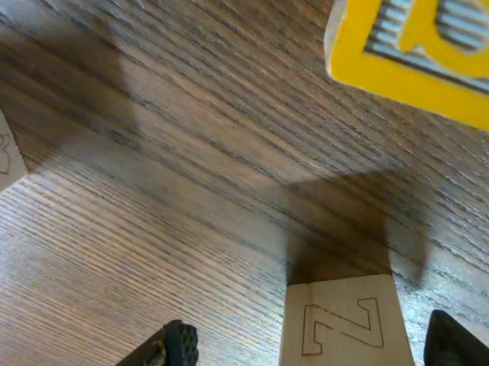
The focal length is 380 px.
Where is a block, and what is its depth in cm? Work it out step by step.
Position in the image: (346, 361)
Edges: (281, 344), (409, 344)
Size in the image = 409 - 281 = 128 px
Real size ≈ 2.9 cm
Distance from the camera = focal length · real size / size in the image = 380 · 2.9 / 128 = 8.6 cm
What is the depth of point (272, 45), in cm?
7.3
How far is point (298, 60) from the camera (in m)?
0.074
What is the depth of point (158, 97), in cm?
7.9
